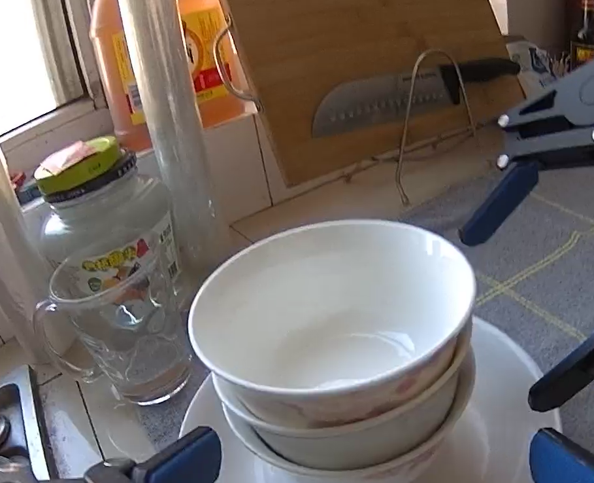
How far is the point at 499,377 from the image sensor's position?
22.4cm

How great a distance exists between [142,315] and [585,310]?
0.997 ft

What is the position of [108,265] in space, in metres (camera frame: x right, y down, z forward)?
(-0.145, 0.014, 0.355)

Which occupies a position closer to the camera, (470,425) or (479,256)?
(470,425)

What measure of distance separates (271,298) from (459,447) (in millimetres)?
112

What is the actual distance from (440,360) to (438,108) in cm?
41.9

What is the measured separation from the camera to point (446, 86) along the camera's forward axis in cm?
50.8

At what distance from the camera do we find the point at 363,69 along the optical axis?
0.476 metres

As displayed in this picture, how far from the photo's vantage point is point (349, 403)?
0.143 m

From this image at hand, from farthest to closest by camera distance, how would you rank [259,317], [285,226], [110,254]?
1. [285,226]
2. [110,254]
3. [259,317]

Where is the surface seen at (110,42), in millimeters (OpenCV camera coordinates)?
(-187, -198, 426)

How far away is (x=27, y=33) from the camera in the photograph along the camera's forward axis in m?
0.484

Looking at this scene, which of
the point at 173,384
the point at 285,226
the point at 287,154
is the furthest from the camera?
the point at 285,226

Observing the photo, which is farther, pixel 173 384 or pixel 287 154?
pixel 287 154

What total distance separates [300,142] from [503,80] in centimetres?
29.4

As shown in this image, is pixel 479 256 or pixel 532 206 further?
pixel 532 206

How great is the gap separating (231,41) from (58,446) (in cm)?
38.3

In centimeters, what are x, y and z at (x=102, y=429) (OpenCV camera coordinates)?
(-14.0, 12.3, 30.2)

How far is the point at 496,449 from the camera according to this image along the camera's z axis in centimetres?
20.0

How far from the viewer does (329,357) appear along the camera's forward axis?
0.210 m

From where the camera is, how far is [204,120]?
48.4 centimetres

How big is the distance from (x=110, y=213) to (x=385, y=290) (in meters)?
0.238

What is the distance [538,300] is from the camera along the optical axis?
1.071 feet
